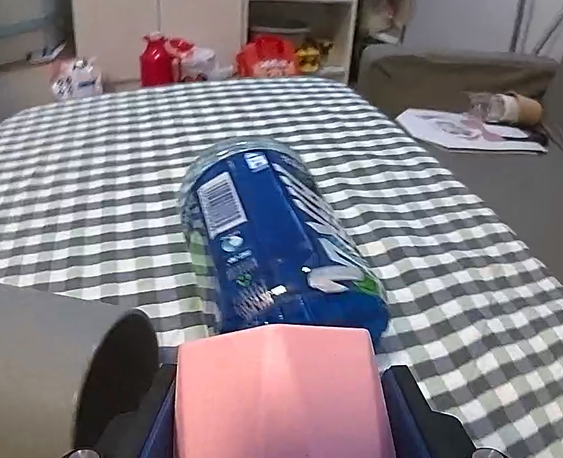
1. Please tell me the depth of the surface at x=417, y=111 as seen from the camera.
[A] 98.7 cm
[B] 211.0 cm
A
2. Estimate the distance between the camera and the surface at x=542, y=201.
[A] 25.5 cm
[B] 43.1 cm
[C] 73.0 cm
[D] 123.5 cm
C
3. Based on this photo, what's the distance between the surface at x=120, y=40 and the surface at x=542, y=201?
[A] 337.1 cm
[B] 708.5 cm
[C] 160.4 cm
C
4. Give me the direct distance from the surface at x=83, y=21 to the surface at x=417, y=111.
[A] 135.6 cm
[B] 502.7 cm
[C] 261.1 cm
[D] 70.4 cm
A
